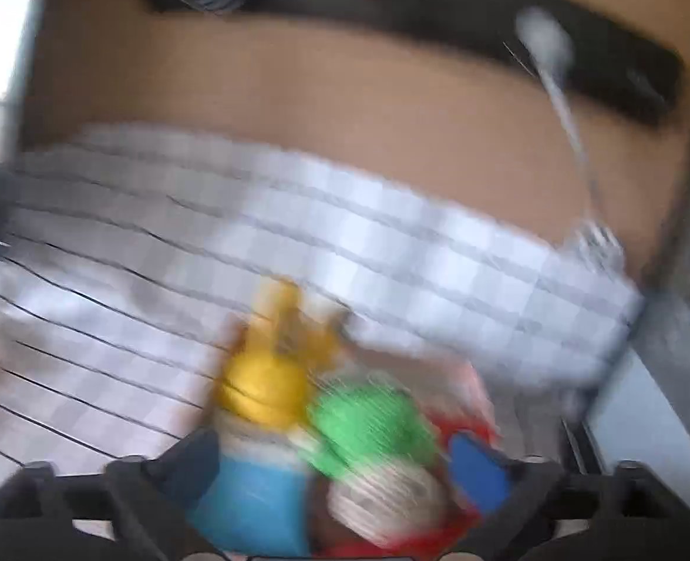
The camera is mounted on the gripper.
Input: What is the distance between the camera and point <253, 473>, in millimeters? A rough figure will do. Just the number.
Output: 214
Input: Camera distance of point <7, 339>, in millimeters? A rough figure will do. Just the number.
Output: 324
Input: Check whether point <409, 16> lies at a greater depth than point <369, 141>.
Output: no
